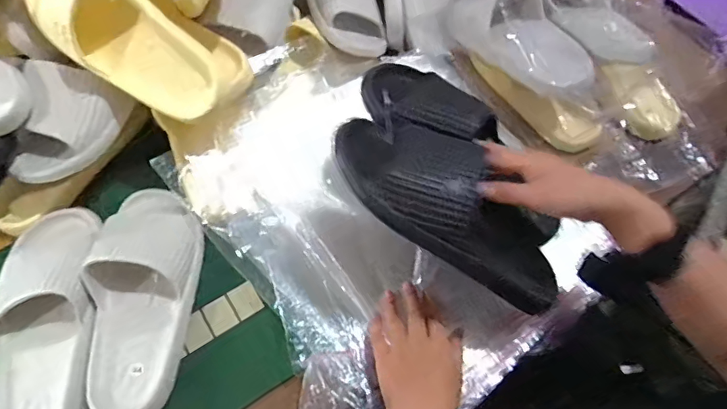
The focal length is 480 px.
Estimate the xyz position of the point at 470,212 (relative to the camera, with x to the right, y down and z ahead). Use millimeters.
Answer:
(94, 7, 411)

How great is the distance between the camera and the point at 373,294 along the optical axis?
1.721 ft

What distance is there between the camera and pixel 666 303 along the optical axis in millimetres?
427

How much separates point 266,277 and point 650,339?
1.504 ft

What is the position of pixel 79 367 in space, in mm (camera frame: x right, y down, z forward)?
(-287, 166, 508)

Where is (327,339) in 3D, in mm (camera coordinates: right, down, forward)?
(-37, 142, 504)

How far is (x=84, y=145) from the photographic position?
553 mm

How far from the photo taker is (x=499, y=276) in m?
0.434

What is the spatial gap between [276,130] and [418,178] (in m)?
0.230

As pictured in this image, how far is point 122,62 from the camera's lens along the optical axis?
539 mm

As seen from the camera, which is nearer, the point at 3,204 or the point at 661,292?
the point at 661,292

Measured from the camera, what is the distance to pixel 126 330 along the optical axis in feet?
1.731

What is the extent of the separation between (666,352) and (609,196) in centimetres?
26.0

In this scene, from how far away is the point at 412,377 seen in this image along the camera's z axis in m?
0.442

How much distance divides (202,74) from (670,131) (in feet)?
1.913

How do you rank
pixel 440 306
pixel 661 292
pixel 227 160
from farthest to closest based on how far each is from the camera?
1. pixel 227 160
2. pixel 440 306
3. pixel 661 292

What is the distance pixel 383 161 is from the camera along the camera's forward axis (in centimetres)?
44.1

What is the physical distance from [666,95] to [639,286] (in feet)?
0.994

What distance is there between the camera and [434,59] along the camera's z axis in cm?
68.3

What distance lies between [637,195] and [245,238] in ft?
1.340

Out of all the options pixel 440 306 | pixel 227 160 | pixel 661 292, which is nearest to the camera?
pixel 661 292

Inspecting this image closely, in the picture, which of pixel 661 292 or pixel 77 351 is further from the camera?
pixel 77 351

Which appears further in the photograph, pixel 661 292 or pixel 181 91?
pixel 181 91
